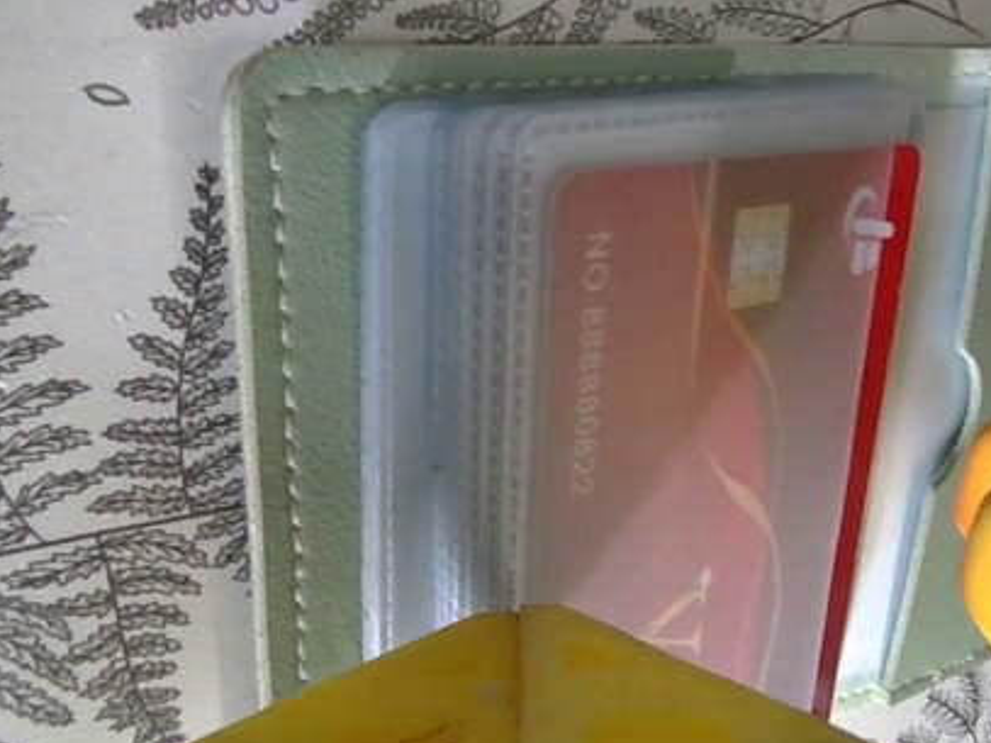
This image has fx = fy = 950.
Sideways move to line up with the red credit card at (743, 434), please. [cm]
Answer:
It's 2.6 centimetres to the right.
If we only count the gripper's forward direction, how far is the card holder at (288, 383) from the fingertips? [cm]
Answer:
Roughly 0.7 centimetres ahead of the tips.
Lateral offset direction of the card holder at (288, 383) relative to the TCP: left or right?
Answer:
It's left for the card holder at (288, 383).
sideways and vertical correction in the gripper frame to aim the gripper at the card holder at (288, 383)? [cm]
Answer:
You'd move 2.2 centimetres to the left and 2.7 centimetres up.
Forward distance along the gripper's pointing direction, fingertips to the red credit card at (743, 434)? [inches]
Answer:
It's 0.9 inches.
